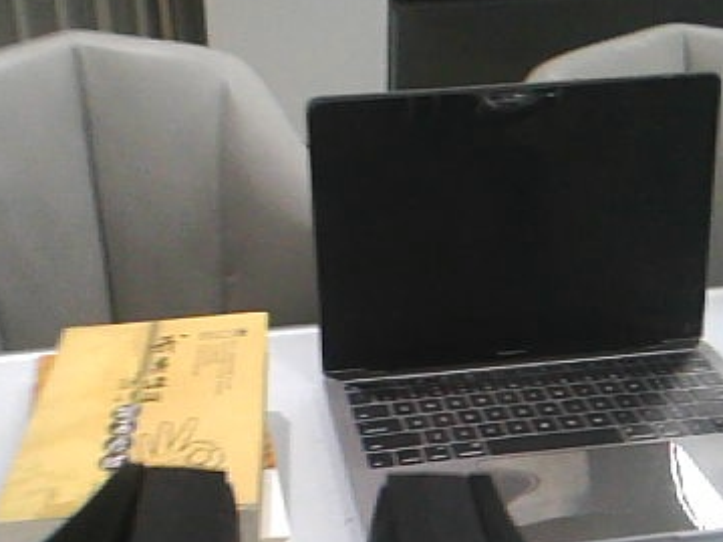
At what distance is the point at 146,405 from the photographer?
0.599 m

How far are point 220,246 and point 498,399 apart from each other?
437 millimetres

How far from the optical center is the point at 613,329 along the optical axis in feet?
2.517

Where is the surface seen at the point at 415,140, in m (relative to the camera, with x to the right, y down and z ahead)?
(0.037, -0.090, 0.691)

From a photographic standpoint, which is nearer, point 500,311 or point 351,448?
point 351,448

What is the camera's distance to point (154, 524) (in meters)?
0.102

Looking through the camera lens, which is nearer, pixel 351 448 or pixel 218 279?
pixel 351 448

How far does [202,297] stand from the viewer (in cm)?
106.6

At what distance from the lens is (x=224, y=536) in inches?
3.98

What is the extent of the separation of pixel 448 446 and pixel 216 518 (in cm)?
56.6

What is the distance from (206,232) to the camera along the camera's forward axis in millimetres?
1045

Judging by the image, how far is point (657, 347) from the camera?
2.536 ft

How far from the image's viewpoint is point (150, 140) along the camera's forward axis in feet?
3.358

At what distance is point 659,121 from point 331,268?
0.256 m

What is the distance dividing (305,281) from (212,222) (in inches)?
5.01

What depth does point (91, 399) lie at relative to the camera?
60.8 centimetres

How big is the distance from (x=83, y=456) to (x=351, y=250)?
246mm

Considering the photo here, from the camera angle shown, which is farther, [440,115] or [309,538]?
[440,115]

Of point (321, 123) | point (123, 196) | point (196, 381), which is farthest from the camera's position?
point (123, 196)

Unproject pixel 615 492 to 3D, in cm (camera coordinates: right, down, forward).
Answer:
(15.7, 13.7, 61.7)

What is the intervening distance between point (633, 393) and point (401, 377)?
16.5 cm

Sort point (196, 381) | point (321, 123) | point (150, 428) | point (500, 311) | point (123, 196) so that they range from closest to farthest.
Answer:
point (150, 428) < point (196, 381) < point (321, 123) < point (500, 311) < point (123, 196)

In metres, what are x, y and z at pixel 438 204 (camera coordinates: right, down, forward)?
(0.054, -0.047, 0.709)
